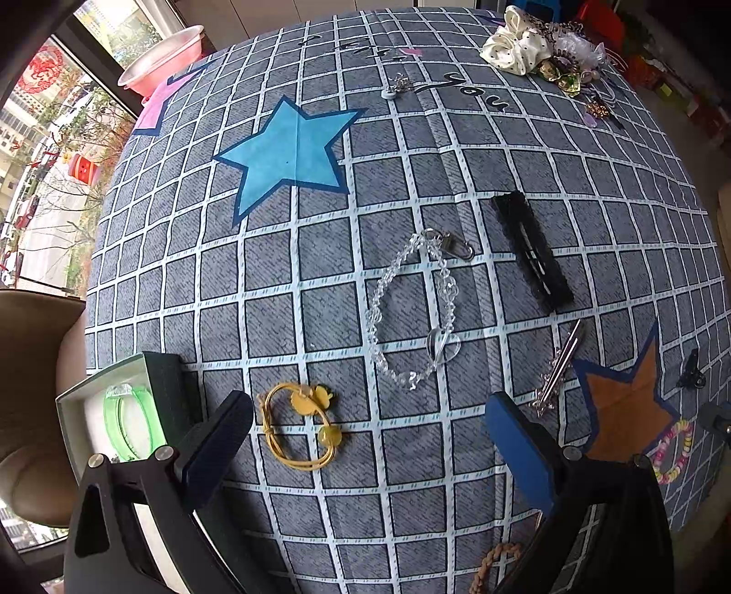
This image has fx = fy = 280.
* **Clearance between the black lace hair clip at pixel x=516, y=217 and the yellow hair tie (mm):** 134 mm
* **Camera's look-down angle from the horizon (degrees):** 77°
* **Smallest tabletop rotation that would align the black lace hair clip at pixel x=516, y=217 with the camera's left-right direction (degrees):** 71°
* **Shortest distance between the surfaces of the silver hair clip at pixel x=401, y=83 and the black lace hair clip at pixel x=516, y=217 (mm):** 119 mm
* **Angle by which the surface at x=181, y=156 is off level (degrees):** 0°
